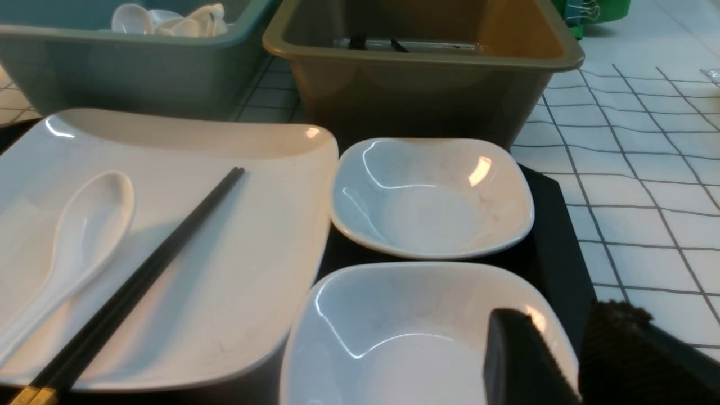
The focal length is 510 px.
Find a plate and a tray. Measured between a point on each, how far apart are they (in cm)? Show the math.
Plate: at (433, 197), depth ≈ 38.2 cm
Tray: at (543, 257), depth ≈ 30.6 cm
Gap across the image ≈ 6.8 cm
Depth gap = 38.2 − 30.6 = 7.6 cm
Total distance = √(gap across the image² + depth gap²) = √(6.8² + 7.6²) = 10.2 cm
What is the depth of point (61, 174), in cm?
37.7
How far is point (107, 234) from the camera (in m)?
0.333
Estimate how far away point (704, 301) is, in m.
0.321
